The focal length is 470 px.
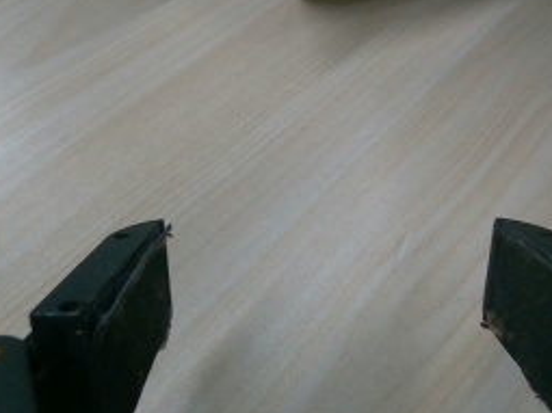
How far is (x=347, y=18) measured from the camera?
20.3cm

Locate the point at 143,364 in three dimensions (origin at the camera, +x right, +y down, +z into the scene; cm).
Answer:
(-2.4, 2.9, 8.6)

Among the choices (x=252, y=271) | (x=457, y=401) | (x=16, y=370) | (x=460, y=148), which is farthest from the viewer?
(x=460, y=148)

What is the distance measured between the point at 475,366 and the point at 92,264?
0.319 ft

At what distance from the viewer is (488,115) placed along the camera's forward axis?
168mm

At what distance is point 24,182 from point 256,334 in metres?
0.097

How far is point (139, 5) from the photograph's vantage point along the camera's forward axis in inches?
8.50

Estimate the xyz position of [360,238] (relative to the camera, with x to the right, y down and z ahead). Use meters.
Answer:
(0.026, 0.010, 0.143)

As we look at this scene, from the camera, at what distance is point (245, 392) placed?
120 mm

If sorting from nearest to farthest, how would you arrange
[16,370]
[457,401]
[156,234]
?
[16,370], [156,234], [457,401]

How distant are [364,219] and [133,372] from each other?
0.288 ft

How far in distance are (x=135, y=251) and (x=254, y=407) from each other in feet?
0.186

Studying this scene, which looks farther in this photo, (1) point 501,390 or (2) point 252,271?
(2) point 252,271

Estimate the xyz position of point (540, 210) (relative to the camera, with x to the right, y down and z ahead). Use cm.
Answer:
(8.3, 0.1, 14.5)

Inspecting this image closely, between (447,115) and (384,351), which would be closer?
(384,351)

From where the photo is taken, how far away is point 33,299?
0.451 ft

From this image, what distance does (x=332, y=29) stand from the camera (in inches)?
7.85

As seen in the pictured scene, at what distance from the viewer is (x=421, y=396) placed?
0.116 meters

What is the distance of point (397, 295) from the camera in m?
0.132

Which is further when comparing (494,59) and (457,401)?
(494,59)

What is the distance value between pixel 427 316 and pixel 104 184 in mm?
111

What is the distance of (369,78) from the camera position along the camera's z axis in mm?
181

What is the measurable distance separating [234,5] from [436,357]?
17.0 centimetres
